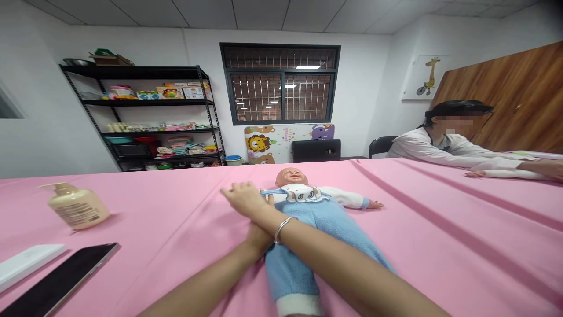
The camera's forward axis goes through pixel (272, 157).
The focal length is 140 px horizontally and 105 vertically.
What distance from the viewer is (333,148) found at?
8.876 ft

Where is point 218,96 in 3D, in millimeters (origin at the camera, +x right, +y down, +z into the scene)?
(-781, -1178, 2034)

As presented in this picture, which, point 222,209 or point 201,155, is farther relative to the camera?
point 201,155

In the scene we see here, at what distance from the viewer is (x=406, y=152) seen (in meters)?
1.068

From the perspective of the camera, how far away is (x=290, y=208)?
0.338 metres

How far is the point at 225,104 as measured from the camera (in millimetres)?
2098

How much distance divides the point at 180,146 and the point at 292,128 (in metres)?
1.895

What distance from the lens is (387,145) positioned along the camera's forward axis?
127.6cm

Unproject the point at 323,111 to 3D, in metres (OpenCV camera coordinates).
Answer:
(0.904, -1.089, 2.476)

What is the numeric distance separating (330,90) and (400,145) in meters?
1.783

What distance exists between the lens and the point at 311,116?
8.392 feet

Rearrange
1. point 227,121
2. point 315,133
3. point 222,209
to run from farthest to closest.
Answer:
point 315,133
point 227,121
point 222,209

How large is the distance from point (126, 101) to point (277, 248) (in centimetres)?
298.6

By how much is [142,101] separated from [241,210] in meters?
2.788

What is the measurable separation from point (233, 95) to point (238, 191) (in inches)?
89.73

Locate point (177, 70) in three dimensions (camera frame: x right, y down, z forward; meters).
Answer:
(-1.169, -1.431, 1.731)

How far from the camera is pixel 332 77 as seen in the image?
7.217ft

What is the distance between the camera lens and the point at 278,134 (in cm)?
232.3

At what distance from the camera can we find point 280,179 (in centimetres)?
49.5

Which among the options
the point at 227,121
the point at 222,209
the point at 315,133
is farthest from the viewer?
the point at 315,133

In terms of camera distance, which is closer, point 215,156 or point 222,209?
point 222,209

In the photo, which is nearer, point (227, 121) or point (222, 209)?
point (222, 209)

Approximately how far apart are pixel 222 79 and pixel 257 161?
64.43 inches
